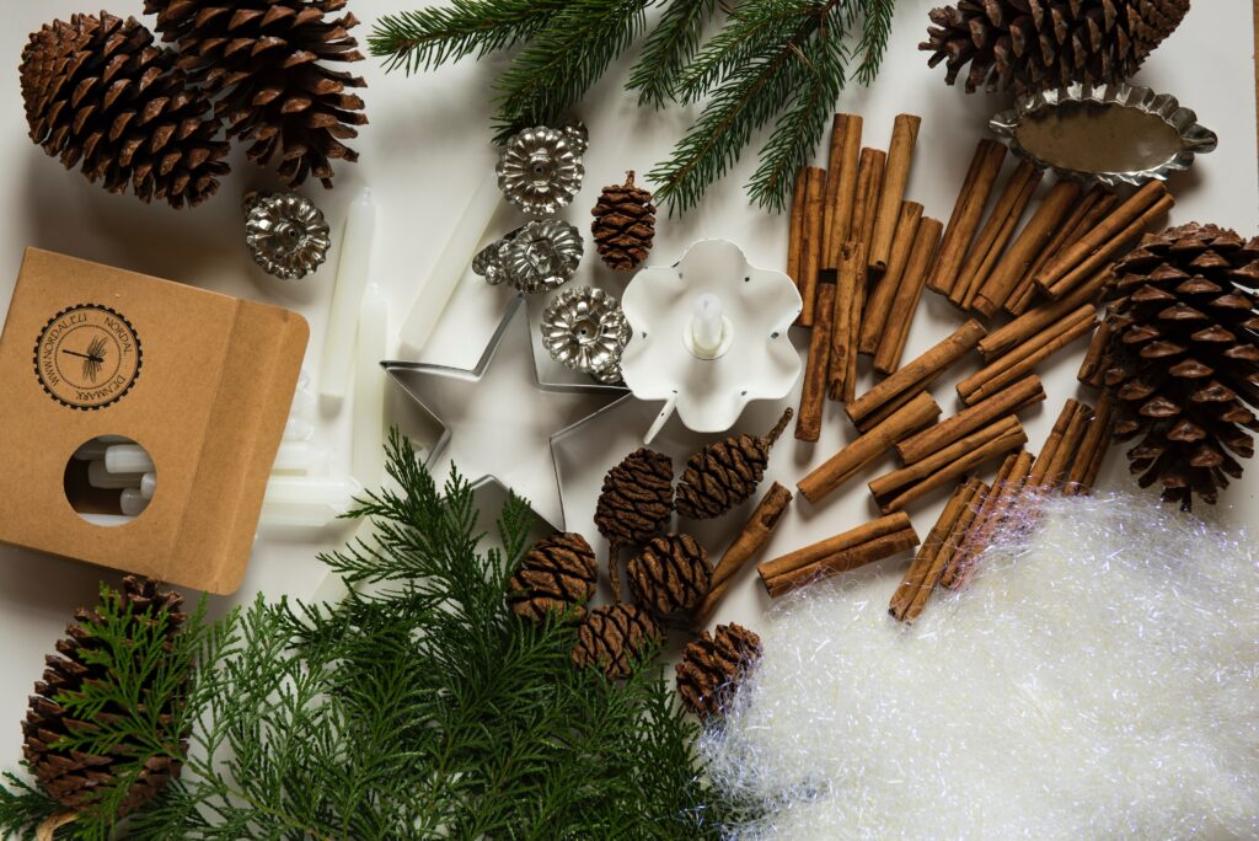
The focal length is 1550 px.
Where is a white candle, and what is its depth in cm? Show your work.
Pixel: (347, 301)
Endpoints: (328, 410), (367, 188)
Apparent size = sqrt((367 - 328)^2 + (410 - 188)^2) = 225 px
Physical size: about 10.0 cm
Distance = focal length * physical size / apparent size = 1550 * 10.0 / 225 = 68.9 cm
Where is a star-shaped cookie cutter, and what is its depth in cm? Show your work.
Pixel: (473, 375)
Endpoints: (390, 378), (627, 398)
Apparent size = sqrt((627 - 390)^2 + (398 - 378)^2) = 238 px
Physical size: about 10.3 cm
Distance = focal length * physical size / apparent size = 1550 * 10.3 / 238 = 67.1 cm
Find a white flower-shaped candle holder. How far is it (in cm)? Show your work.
Pixel: (710, 335)
Endpoints: (648, 440), (749, 264)
Apparent size = sqrt((749 - 648)^2 + (440 - 264)^2) = 203 px
Physical size: about 8.9 cm
Distance = focal length * physical size / apparent size = 1550 * 8.9 / 203 = 68.0 cm
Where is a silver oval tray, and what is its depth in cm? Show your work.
Pixel: (1104, 134)
Endpoints: (989, 123), (1215, 142)
Apparent size = sqrt((1215 - 989)^2 + (142 - 123)^2) = 227 px
Physical size: about 10.0 cm
Distance = focal length * physical size / apparent size = 1550 * 10.0 / 227 = 68.3 cm
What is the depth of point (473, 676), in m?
0.645
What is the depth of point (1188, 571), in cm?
66.5
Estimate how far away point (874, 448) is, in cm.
69.0
